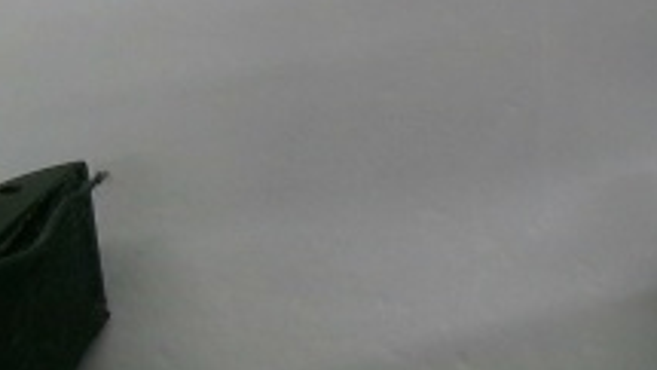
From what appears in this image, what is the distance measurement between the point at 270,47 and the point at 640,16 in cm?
8.1

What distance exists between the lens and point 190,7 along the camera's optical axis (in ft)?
0.480

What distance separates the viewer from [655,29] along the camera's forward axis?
0.141 meters

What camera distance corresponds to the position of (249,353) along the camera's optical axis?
122mm

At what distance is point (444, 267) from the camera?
125mm

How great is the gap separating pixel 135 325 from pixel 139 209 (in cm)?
2.9

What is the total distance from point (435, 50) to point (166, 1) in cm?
6.0

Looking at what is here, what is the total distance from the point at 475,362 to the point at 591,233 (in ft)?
0.111

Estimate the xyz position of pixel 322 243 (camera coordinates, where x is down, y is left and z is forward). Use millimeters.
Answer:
(11, 1, 128)

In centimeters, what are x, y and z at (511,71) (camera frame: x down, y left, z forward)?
(-2.4, -3.9, 13.8)

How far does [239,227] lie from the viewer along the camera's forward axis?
12.9 cm

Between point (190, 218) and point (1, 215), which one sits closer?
point (1, 215)

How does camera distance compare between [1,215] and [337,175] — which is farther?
[337,175]

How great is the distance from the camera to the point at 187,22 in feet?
0.477

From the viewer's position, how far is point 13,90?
13.9cm

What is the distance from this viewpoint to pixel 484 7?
0.471 ft

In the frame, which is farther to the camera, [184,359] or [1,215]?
[184,359]

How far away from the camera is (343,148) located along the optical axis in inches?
5.27

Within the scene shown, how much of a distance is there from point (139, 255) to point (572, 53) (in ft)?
0.317

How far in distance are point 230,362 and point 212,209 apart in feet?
0.096

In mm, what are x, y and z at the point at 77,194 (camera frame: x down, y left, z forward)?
(1, 36, 95)
